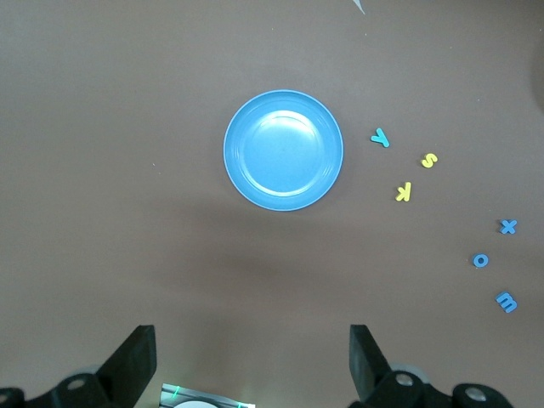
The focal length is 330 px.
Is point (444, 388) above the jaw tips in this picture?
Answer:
No.
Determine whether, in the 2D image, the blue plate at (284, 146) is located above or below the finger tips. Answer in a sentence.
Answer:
The blue plate at (284, 146) appears above the finger tips in the 2D image.
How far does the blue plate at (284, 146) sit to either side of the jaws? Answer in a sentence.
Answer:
The sideways correction needed to align the end effector with the blue plate is 1.0 in to the right.
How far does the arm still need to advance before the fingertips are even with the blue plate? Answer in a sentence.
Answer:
Only counting the approach direction, the blue plate is forward of the fingertip plane by 16.0 in.
